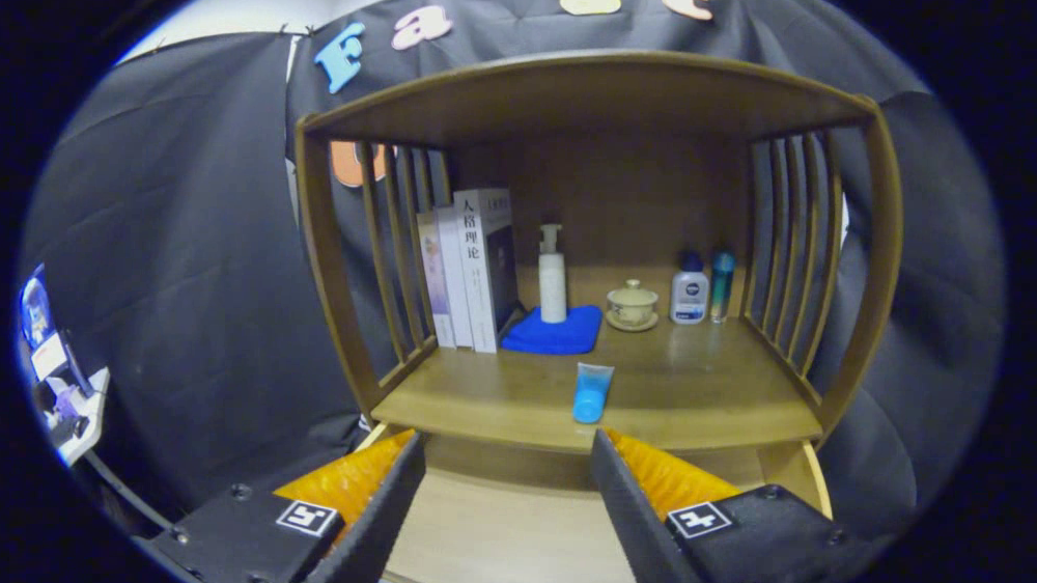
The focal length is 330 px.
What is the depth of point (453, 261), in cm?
46.2
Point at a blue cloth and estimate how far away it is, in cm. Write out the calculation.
Position in the image: (536, 337)
Opposite edges: (510, 330), (598, 330)
Size in the image = 598 - 510 = 88 px
Real size ~ 13.8 cm
Depth = focal length * real size / size in the image = 330 * 13.8 / 88 = 51.8 cm
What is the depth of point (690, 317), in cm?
52.1
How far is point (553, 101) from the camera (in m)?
0.305
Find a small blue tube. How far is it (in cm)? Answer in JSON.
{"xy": [592, 373], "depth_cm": 35.5}
